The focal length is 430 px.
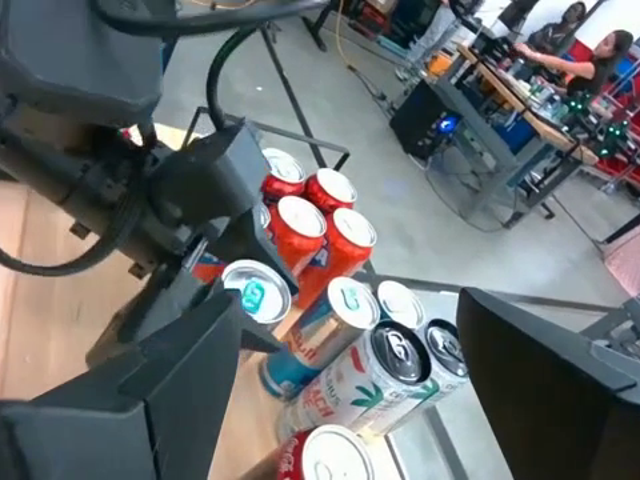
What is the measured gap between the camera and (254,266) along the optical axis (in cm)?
30.7

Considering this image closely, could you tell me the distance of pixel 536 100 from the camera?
3010mm

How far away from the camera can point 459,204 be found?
3.35m

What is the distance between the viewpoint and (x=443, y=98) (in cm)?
335.0

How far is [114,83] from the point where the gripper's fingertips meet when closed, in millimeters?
134

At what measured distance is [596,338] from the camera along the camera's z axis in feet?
8.68

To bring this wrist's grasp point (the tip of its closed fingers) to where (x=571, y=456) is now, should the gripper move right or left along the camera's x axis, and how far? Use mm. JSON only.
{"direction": "right", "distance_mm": 30}

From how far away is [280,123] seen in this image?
9.257ft

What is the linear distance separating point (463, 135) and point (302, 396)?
350.7 cm

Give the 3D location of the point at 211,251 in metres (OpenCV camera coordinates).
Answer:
(-0.080, 0.008, 0.319)

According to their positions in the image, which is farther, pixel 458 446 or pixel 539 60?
pixel 539 60

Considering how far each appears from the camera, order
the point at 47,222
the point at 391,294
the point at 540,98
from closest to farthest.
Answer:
the point at 391,294 → the point at 47,222 → the point at 540,98

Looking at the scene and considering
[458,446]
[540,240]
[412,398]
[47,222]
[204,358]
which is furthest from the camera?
[540,240]

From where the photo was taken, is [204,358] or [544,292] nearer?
[204,358]

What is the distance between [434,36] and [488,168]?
70.87 inches

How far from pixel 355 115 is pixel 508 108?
119.2 cm

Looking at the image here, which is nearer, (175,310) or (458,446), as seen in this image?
(175,310)

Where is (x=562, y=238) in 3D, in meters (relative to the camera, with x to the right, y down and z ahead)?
(2.353, -0.020, 4.214)

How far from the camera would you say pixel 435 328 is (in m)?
0.36

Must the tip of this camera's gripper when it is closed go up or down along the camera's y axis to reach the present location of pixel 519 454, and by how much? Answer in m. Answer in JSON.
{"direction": "down", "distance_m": 0.023}

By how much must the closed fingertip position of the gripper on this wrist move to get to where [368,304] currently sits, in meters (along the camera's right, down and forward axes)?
(0.033, 0.039, 0.269)

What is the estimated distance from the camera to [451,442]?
171.7cm

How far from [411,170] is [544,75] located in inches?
47.91

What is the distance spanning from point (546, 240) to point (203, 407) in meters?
4.38

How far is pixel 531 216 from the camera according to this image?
4133 mm

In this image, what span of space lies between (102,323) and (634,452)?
0.45m

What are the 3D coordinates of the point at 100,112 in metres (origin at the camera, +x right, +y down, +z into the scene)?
(-0.088, -0.051, 0.172)
